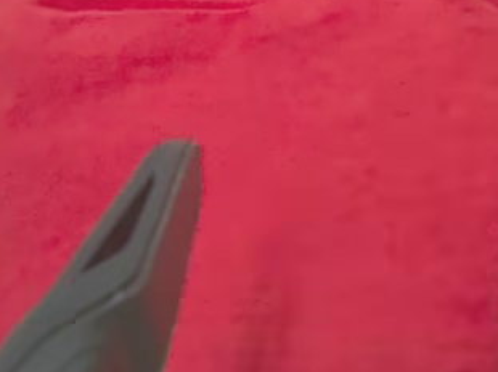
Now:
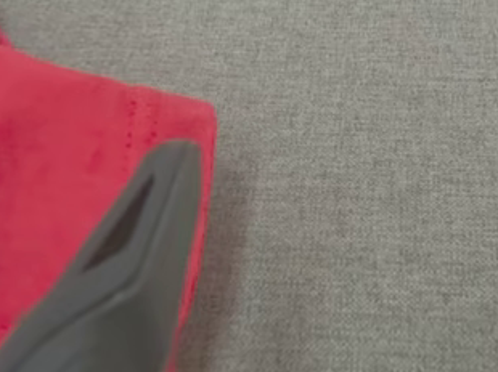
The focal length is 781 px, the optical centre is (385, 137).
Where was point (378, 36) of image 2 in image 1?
hidden
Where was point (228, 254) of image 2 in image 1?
hidden
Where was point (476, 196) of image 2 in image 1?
out of view
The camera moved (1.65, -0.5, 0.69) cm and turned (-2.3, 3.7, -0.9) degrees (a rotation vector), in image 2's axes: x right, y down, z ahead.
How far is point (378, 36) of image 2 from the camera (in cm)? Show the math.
Match in image 1: hidden, so can't triangulate
Depth by eye ~ 22.7 cm
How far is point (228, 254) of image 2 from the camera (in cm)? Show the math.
Match in image 1: hidden, so can't triangulate
Depth by eye ~ 18.1 cm
